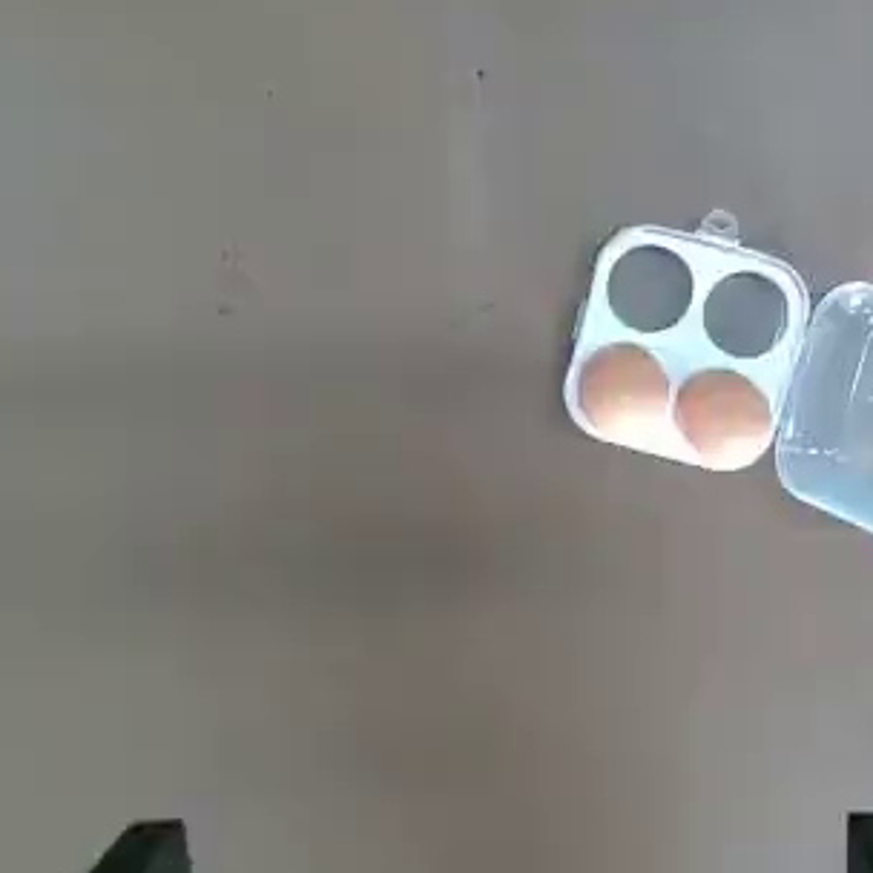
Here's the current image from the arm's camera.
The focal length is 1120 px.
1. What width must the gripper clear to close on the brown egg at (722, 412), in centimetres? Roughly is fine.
Approx. 4 cm
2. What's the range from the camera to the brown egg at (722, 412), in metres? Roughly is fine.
Approx. 0.51 m
